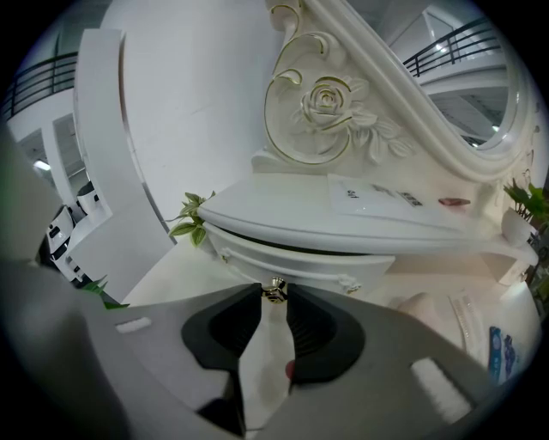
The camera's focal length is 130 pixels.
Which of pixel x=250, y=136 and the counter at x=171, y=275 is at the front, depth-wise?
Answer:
The counter at x=171, y=275
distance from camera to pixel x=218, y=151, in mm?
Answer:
About 304mm
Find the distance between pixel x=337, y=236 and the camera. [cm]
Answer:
About 7.7cm
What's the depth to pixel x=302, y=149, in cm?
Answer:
About 16.4cm
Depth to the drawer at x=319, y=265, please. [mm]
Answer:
About 93mm
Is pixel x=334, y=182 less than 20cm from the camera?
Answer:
Yes
